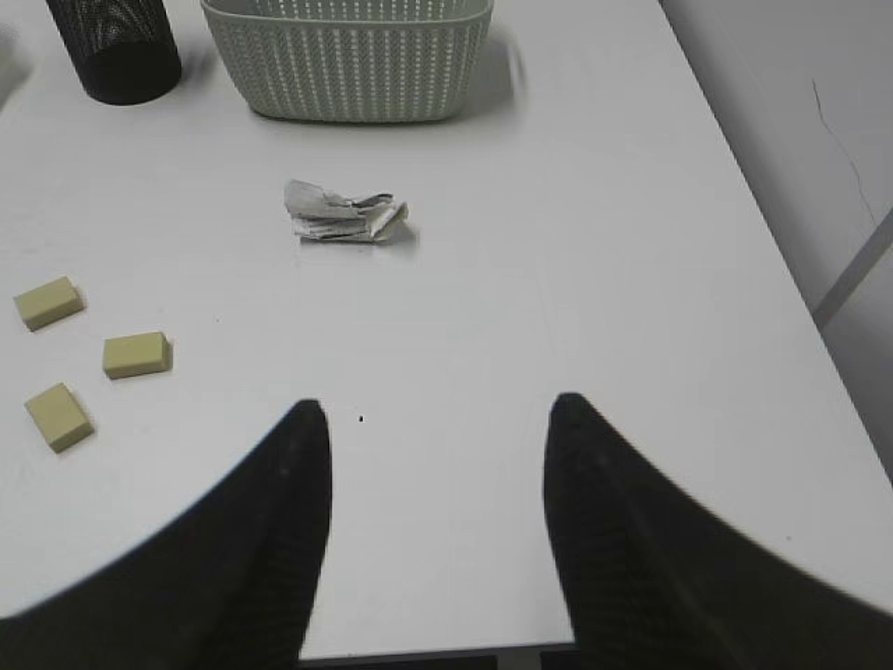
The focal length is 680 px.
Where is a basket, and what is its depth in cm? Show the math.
Pixel: (355, 62)
Endpoints: (223, 61), (476, 61)
Span in the image = 476 - 223 = 253 px
True span ≈ 17.5 cm
Distance = focal length × true span / span in the image = 680 × 17.5 / 253 = 47.0 cm
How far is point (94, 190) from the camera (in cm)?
46.5
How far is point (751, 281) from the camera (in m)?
0.430
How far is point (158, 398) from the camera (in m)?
0.370
